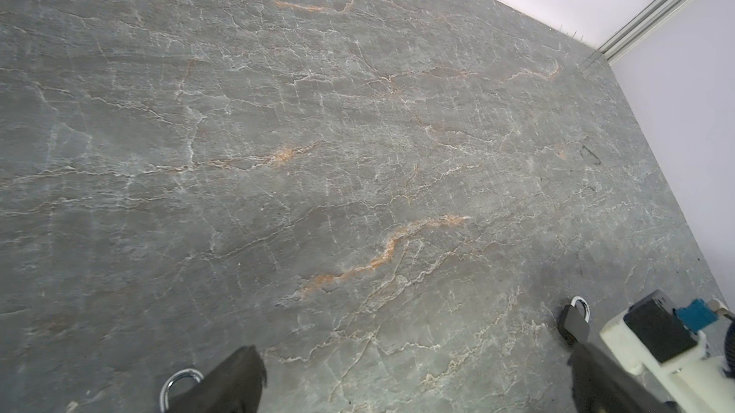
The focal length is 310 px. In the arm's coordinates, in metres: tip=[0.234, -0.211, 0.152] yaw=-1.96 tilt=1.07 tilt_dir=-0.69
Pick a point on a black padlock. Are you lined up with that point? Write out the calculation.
Black padlock: at (571, 320)
Spot straight below the gripper: (302, 378)
Error right in the picture ≈ 0.255 m
Error up in the picture ≈ 0.047 m
Picture right, in the arm's axes = (cos(yaw), sin(yaw)) = (cos(-1.96), sin(-1.96)) = (-0.379, -0.925)
Picture up, in the arm's axes = (-sin(yaw), cos(yaw)) = (0.925, -0.379)
Move = error right × picture right + error up × picture up = 0.255 × (-0.379, -0.925) + 0.047 × (0.925, -0.379) = (-0.053, -0.254) m
Goal = tip + move = (0.234, -0.211) + (-0.053, -0.254) = (0.181, -0.465) m
Distance to move = √((-0.053)² + (-0.254)²) = 0.259 m
Lined up (within 0.02 m)? 0.259 ≥ 0.02, so no
